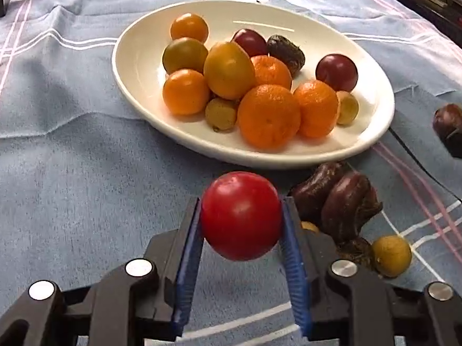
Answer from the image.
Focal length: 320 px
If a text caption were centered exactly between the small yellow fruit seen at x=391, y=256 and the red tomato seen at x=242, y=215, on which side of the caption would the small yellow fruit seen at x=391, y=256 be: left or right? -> right
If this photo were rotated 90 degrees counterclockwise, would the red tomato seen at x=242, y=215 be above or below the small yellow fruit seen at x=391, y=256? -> below
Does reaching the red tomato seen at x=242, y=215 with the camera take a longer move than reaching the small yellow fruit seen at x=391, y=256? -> no
